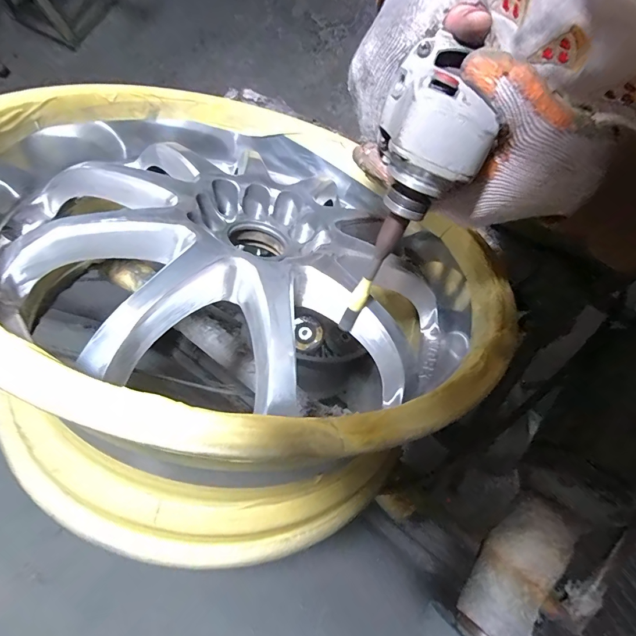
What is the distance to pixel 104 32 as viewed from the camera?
4.704 feet

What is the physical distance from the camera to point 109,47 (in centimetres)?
142.0

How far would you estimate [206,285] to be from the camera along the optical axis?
28.4 cm

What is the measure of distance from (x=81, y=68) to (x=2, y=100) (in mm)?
1525

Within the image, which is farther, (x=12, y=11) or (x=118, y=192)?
(x=12, y=11)

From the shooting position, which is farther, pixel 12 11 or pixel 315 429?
pixel 12 11

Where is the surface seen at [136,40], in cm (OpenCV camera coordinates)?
(-71.0, -108.6, 142.5)

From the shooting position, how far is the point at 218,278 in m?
0.293

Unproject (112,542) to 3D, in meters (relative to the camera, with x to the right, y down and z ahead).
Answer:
(-0.172, 0.188, 0.305)

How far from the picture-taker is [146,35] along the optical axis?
4.713 feet

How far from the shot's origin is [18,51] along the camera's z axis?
4.692 ft

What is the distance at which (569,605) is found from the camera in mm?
387

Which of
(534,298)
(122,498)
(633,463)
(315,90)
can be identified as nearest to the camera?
(122,498)

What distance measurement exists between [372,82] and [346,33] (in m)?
1.412

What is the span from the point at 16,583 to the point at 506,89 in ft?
1.693

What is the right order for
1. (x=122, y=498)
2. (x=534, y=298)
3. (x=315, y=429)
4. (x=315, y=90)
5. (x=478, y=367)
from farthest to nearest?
(x=315, y=90) → (x=534, y=298) → (x=122, y=498) → (x=478, y=367) → (x=315, y=429)

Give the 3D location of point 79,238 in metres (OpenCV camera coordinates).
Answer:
(-0.182, -0.061, 0.278)

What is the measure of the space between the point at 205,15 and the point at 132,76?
15.82 inches

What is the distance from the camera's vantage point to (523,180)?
230 mm

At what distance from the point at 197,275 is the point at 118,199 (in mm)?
142

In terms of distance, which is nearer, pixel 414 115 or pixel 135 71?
pixel 414 115

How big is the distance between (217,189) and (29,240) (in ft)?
0.569

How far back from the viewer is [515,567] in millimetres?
354
